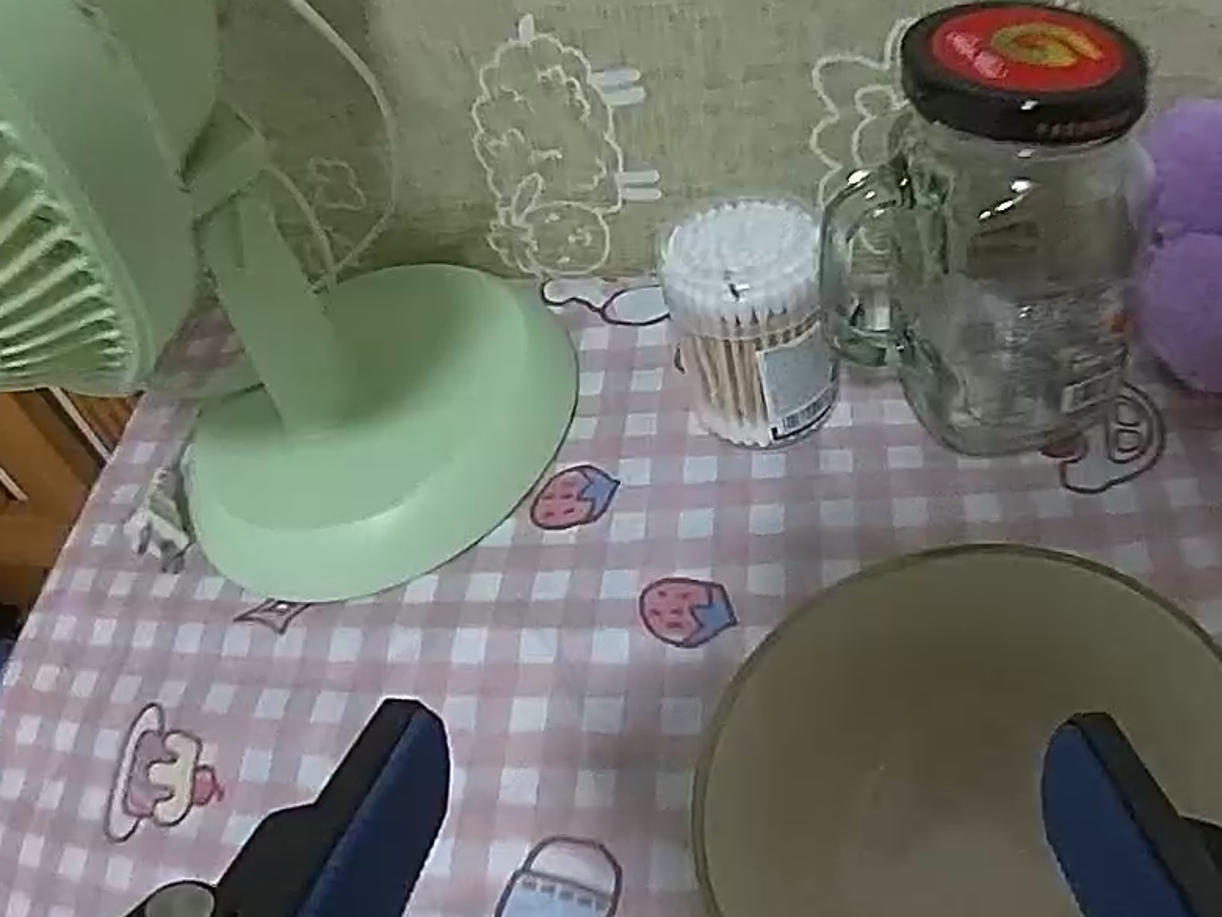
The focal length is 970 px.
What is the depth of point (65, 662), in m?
0.317
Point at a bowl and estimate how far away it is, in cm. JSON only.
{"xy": [936, 825], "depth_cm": 22.3}
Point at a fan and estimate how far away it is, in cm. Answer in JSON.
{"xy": [105, 213], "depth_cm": 16.4}
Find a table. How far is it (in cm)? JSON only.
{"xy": [481, 668], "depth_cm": 30.1}
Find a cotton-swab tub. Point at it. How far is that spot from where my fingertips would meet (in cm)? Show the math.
Where the fingertips would meet: at (739, 712), depth ≈ 13.1 cm
Cotton-swab tub: at (751, 323), depth ≈ 30.4 cm
Ahead = object depth − fingertip depth = 30.4 − 13.1 = 17.3 cm
Right of the fingertips ≈ 0.4 cm
Down from the fingertips ≈ -7.8 cm
Total distance = √(ahead² + right² + down²) = √(17.3² + 0.4² + (-7.8)²) = 19.0 cm
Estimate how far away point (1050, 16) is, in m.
0.259
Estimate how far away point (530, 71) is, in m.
0.356
